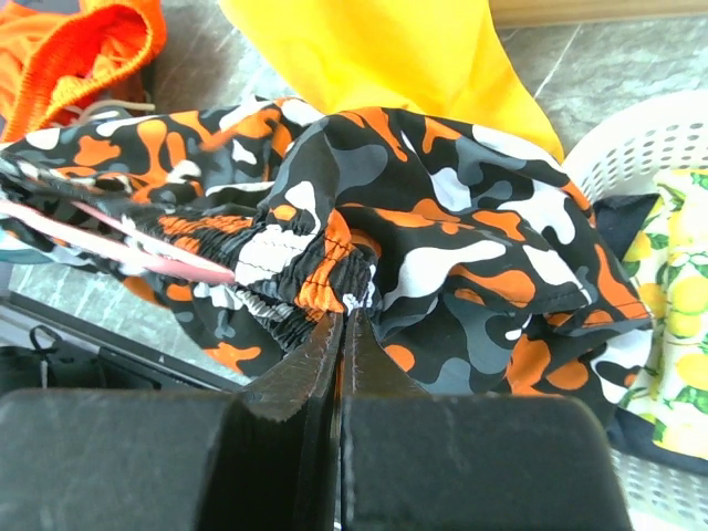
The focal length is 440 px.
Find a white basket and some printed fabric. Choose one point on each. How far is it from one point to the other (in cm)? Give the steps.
White basket: pixel (659, 133), depth: about 25.7 cm
Printed fabric: pixel (667, 254), depth: about 27.6 cm
Difference across the image: about 7.5 cm
Depth difference = 27.6 - 25.7 = 1.9 cm
Distance = sqrt(difference across the image^2 + depth difference^2) = sqrt(7.5^2 + 1.9^2) = 7.7 cm
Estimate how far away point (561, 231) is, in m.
0.22
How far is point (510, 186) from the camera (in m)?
0.22
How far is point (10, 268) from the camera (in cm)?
65.3
